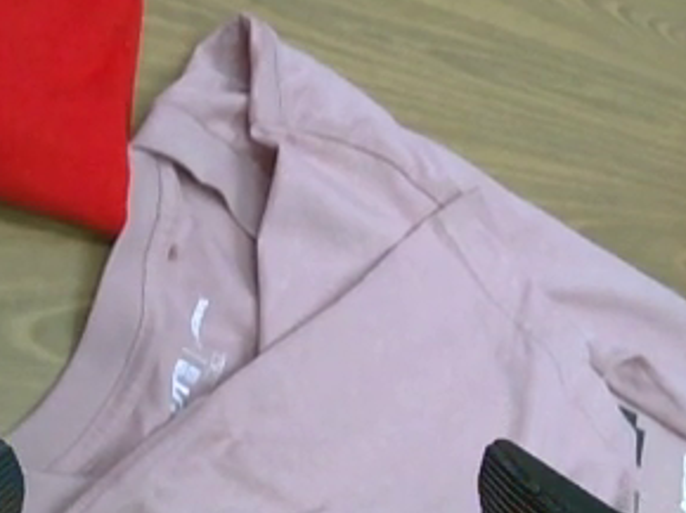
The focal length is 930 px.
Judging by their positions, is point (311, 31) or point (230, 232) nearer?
point (230, 232)

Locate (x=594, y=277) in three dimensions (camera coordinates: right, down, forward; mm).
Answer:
(134, 12, 505)

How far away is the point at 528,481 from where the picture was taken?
0.404 feet

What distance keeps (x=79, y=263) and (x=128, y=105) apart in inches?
2.50

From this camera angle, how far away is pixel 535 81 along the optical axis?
1.789ft

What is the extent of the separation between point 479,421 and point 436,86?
17.8cm

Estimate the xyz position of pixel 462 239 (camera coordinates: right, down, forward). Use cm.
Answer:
(5.6, -0.7, 45.1)

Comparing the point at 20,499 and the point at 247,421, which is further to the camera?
the point at 247,421

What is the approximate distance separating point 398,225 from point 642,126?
0.24 m

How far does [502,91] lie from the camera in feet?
1.72

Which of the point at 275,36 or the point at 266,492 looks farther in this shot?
the point at 275,36

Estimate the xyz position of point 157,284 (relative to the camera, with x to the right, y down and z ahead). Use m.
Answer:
(-0.071, 0.011, 0.349)

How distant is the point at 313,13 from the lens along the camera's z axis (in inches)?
17.97

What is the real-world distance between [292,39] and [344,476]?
0.671ft

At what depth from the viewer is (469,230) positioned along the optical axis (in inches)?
17.90

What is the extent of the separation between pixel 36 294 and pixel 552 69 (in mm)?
349

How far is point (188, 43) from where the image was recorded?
40.5 cm

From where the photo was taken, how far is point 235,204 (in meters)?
0.38

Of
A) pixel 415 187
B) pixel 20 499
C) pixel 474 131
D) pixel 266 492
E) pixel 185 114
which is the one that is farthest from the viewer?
pixel 474 131

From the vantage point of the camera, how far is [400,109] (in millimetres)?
471

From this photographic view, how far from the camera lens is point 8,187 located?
31.1 centimetres

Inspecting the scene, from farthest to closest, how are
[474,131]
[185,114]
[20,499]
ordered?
[474,131] → [185,114] → [20,499]

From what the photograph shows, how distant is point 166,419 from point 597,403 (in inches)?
9.43
